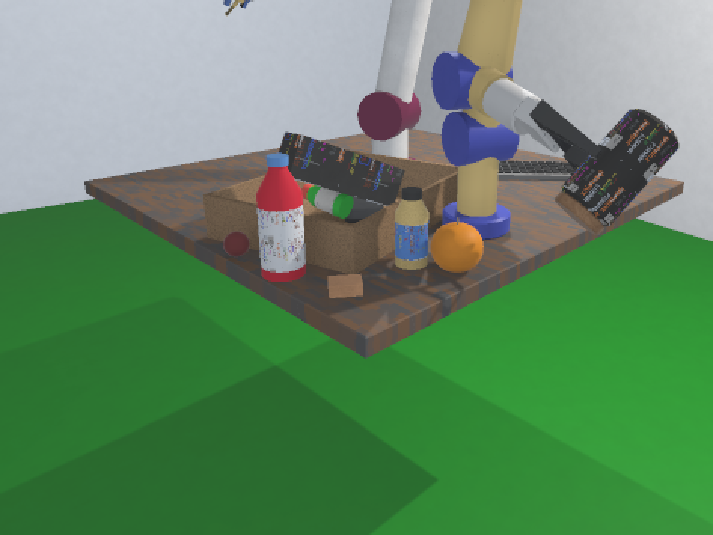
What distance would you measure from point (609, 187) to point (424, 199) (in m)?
0.389

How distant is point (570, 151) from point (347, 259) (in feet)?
1.176

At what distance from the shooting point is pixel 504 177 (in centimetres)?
133.9

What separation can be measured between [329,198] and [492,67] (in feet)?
1.207

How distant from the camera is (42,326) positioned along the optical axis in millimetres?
2575

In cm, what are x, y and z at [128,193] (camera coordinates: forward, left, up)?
(128.9, 46.8, 15.6)

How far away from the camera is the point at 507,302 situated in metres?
2.615

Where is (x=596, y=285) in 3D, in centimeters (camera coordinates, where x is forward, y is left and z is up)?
(273.2, -112.4, -9.0)

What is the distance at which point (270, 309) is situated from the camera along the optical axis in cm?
263.2

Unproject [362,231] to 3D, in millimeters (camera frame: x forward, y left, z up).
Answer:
(880, -9, 53)

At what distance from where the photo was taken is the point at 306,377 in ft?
7.105

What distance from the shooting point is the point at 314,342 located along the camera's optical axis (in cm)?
237.2

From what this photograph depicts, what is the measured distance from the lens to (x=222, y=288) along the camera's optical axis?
2.835 meters

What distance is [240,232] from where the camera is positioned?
0.952 m

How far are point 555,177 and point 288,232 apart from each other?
74.5cm

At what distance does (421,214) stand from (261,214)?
0.227 meters

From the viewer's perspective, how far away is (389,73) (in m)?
1.248

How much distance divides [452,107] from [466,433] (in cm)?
122.2
